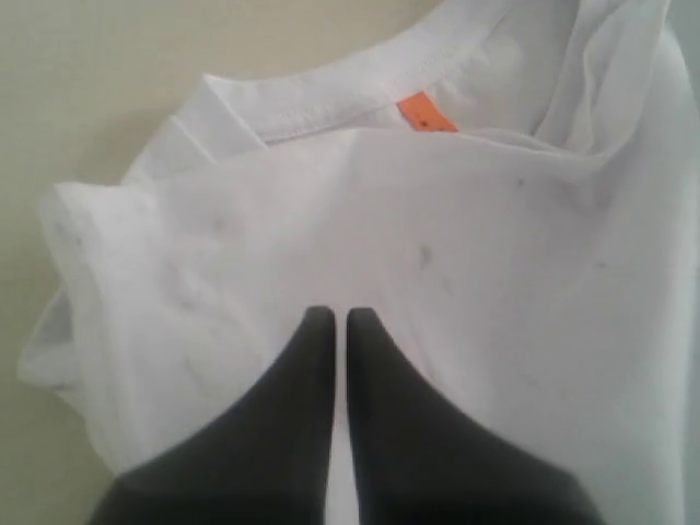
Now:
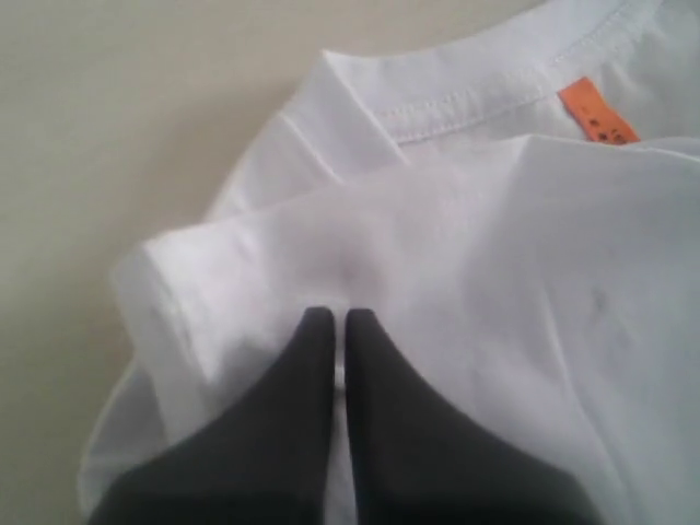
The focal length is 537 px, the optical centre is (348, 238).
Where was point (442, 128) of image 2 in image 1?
[307, 132]
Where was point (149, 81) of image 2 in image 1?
[94, 104]
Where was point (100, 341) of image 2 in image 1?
[44, 276]
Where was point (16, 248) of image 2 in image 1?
out of view
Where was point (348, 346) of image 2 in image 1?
on the gripper
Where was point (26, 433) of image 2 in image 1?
out of view
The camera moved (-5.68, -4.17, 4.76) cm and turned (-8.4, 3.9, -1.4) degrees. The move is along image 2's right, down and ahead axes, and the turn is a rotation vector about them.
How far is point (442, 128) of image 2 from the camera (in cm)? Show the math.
In image 1: (307, 132)
Lens distortion: small
Corrected for the turn = (307, 132) rotated by (8.4, -3.9, 1.4) degrees = (271, 44)
Disparity in x = 271 - 442 = -171 px
Pixels from centre = 271 - 348 = -77 px
Depth = (focal length · move right - pixels from centre · move ahead) / disparity = (537 · (-5.68) - (-77) · 4.76) / (-171) = (-3050.16 - (-366.52)) / (-171) = -2683.64 / (-171) = 15.7 cm
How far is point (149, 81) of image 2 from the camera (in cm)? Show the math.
In image 1: (94, 104)
Lens distortion: small
Corrected for the turn = (94, 104) rotated by (8.4, -3.9, 1.4) degrees = (38, 2)
Disparity in x = 38 - 149 = -111 px
Pixels from centre = 38 - 348 = -310 px
Depth = (focal length · move right - pixels from centre · move ahead) / disparity = (537 · (-5.68) - (-310) · 4.76) / (-111) = (-3050.16 - (-1475.6)) / (-111) = -1574.56 / (-111) = 14.2 cm
